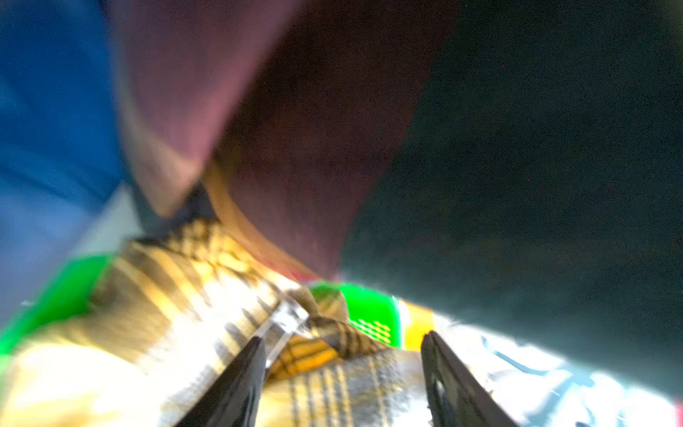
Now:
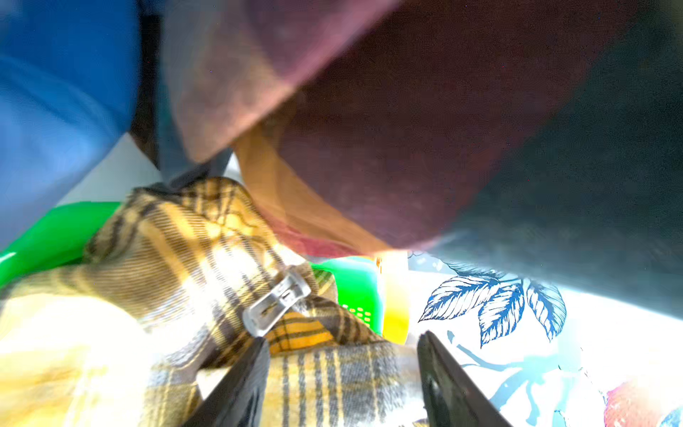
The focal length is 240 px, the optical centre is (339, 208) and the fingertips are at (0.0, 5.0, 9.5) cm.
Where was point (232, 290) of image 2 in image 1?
[232, 324]
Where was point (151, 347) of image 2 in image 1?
[153, 388]
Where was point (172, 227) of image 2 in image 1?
[161, 271]
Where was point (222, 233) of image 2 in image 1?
[215, 271]
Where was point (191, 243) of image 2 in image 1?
[182, 284]
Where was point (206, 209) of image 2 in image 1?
[195, 250]
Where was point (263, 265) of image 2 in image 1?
[260, 296]
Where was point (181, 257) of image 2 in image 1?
[173, 299]
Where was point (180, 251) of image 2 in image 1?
[171, 293]
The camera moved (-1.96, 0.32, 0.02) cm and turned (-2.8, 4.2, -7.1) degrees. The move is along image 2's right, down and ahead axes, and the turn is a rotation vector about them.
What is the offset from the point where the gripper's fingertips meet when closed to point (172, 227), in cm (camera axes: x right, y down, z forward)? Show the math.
Match in image 1: (161, 271)
Lens distortion: small
With the camera's turn undone = (161, 271) rotated by (2.8, -4.2, 7.1) degrees = (128, 237)
Shift in x = 128 - 172 = -44 px
Pixels from centre = 128 - 339 = -211 px
Depth = (focal length · move right - pixels from centre · move ahead) / shift = (240 · (-1.96) - (-211) · 0.02) / (-44) = (-470.4 - (-4.22)) / (-44) = -466.18 / (-44) = 10.6 cm
Right of the camera = (x - centre x) · depth / focal length = (172 - 339) · 10.6 / 240 = -7.4 cm
Down from the camera = (y - centre y) · depth / focal length = (227 - 208) · 10.6 / 240 = 0.8 cm
From the fingertips = (right, down, depth) - fingertips = (-7.4, 0.8, 10.6) - (0.0, 5.0, 9.5) = (-7.4, -4.2, 1.1) cm
Between the fingers? no
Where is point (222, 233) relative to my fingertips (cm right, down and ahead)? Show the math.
Match in image 1: (215, 271)
Lens distortion: small
With the camera's turn undone = (215, 271) rotated by (2.8, -4.2, 7.1) degrees = (187, 244)
Shift in x = 187 - 222 = -35 px
Pixels from centre = 187 - 339 = -152 px
Depth = (focal length · move right - pixels from centre · move ahead) / shift = (240 · (-1.96) - (-152) · 0.02) / (-35) = (-470.4 - (-3.04)) / (-35) = -467.36 / (-35) = 13.4 cm
Right of the camera = (x - centre x) · depth / focal length = (222 - 339) · 13.4 / 240 = -6.5 cm
Down from the camera = (y - centre y) · depth / focal length = (233 - 208) · 13.4 / 240 = 1.4 cm
From the fingertips = (right, down, depth) - fingertips = (-6.5, 1.4, 13.4) - (0.0, 5.0, 9.5) = (-6.5, -3.6, 3.9) cm
Between the fingers? no
